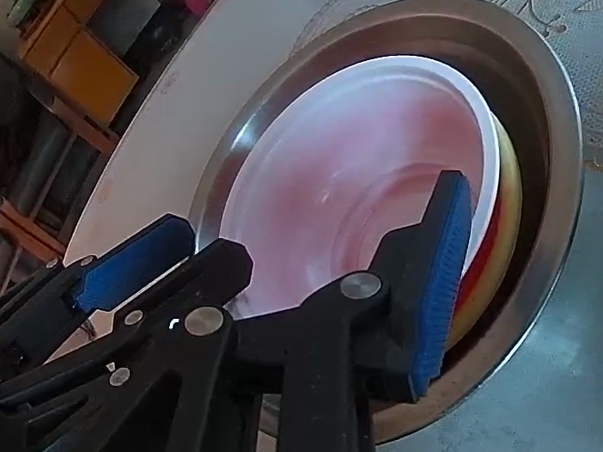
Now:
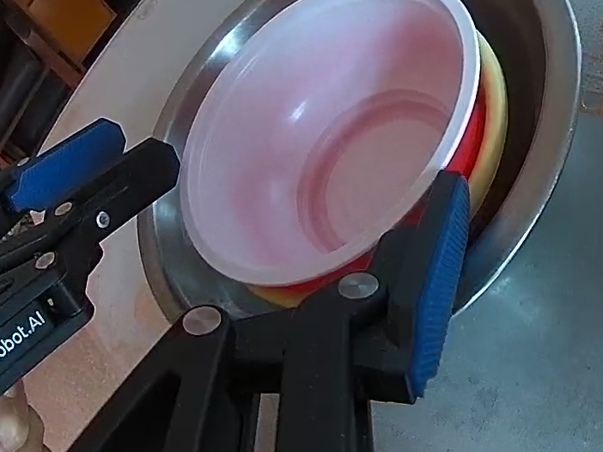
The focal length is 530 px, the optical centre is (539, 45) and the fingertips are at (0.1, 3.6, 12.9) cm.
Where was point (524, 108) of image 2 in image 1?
[535, 179]
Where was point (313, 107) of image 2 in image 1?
[338, 188]
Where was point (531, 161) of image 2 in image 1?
[545, 229]
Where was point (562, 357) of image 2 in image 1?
[591, 406]
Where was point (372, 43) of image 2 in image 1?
[386, 123]
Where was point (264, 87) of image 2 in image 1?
[289, 171]
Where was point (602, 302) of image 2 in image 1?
out of view
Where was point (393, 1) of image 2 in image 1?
[402, 82]
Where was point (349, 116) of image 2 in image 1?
[372, 193]
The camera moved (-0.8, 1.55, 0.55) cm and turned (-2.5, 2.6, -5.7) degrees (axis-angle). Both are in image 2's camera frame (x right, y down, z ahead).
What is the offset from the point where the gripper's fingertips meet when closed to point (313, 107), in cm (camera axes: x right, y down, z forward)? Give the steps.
Same point in image 1: (338, 188)
Lens distortion: too large to triangulate
Estimated depth: about 19.5 cm
Right of the camera: about -8.9 cm
Down from the camera: about 2.4 cm
From the fingertips = (right, down, depth) - fingertips = (-8.9, 2.4, 19.5) - (0.1, 3.6, 12.9) = (-9.0, -1.2, 6.6) cm
Would closing now pinch that exact spot? no
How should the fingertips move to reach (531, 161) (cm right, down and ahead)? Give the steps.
Same point in image 1: (545, 229)
Lens distortion: too large to triangulate
Estimated depth: about 12.8 cm
Right of the camera = (x - centre x) * depth / focal length = (531 - 539) * 12.8 / 530 = -0.2 cm
Down from the camera = (y - centre y) * depth / focal length = (161 - 45) * 12.8 / 530 = 2.8 cm
From the fingertips = (right, down, depth) - fingertips = (-0.2, 2.8, 12.8) - (0.1, 3.6, 12.9) = (-0.3, -0.8, -0.1) cm
Would closing now pinch that exact spot? yes
